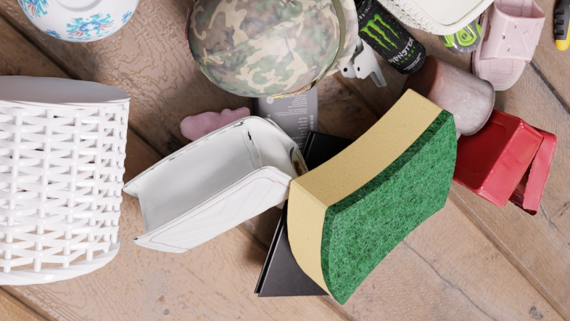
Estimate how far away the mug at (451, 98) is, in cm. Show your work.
Edges: (422, 64), (486, 121)
Actual span parallel to the image plane: about 12.6 cm
Span in pixels = sqrt((486 - 422)^2 + (121 - 64)^2) = 86 px
Focal length: about 670 px
Depth = focal length * actual span / span in pixels = 670 * 12.6 / 86 = 98.2 cm
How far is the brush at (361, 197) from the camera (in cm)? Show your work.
Edges: (296, 262), (450, 112)
Actual span parallel to the image plane: about 28.5 cm
Span in pixels = sqrt((450 - 296)^2 + (262 - 112)^2) = 215 px
Depth = focal length * actual span / span in pixels = 670 * 28.5 / 215 = 88.8 cm
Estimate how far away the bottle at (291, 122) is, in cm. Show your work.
Edges: (301, 92), (302, 155)
Actual span parallel to the image plane: about 8.7 cm
Span in pixels = sqrt((302 - 301)^2 + (155 - 92)^2) = 63 px
Depth = focal length * actual span / span in pixels = 670 * 8.7 / 63 = 92.5 cm
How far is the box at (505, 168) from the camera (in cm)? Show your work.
Edges: (457, 146), (548, 172)
Actual span parallel to the image plane: about 14.2 cm
Span in pixels = sqrt((548 - 457)^2 + (172 - 146)^2) = 95 px
Depth = focal length * actual span / span in pixels = 670 * 14.2 / 95 = 100.1 cm
